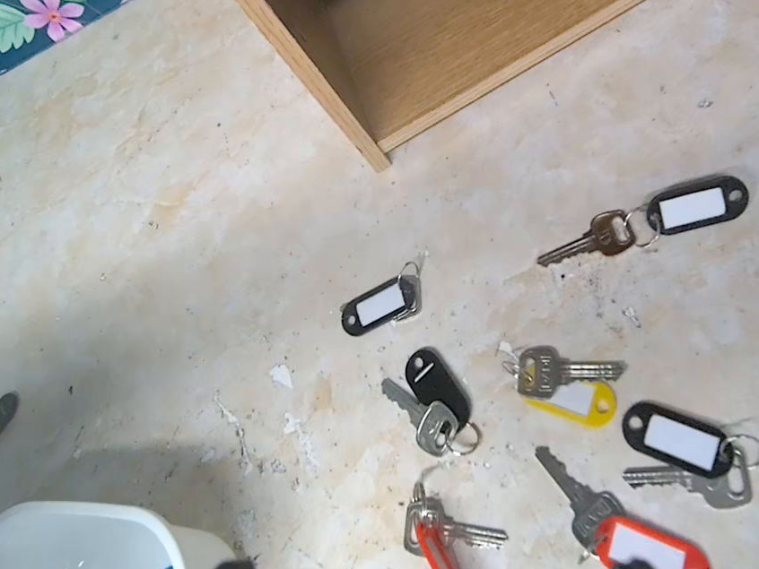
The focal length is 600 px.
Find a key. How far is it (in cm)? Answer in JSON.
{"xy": [610, 236], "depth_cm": 32.5}
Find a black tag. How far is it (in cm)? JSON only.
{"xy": [676, 437], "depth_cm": 27.7}
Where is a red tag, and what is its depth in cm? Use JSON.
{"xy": [628, 542], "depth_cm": 26.9}
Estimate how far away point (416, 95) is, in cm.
39.5
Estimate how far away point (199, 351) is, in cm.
40.2
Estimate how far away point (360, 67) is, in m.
0.424
